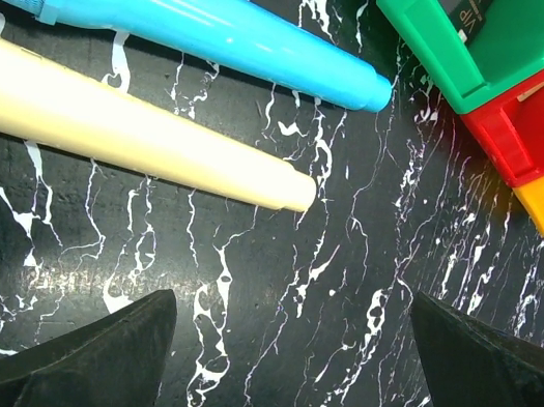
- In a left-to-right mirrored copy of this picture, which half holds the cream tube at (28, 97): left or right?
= right
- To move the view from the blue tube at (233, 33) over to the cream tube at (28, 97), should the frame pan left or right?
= left
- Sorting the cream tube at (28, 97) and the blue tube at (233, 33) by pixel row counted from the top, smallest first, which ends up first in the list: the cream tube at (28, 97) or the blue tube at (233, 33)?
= the blue tube
